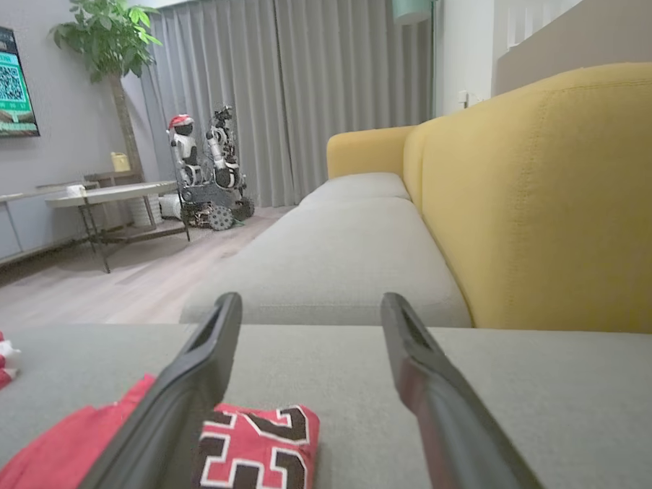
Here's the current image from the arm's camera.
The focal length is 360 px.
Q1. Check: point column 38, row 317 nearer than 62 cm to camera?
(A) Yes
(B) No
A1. B

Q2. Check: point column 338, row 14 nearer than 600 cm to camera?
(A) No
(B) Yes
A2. B

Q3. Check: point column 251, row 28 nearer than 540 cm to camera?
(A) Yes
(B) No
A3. A

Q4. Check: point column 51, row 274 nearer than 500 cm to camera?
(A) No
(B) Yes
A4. B

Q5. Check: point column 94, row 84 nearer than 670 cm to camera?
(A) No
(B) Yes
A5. B

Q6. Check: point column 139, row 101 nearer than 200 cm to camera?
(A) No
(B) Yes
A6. A

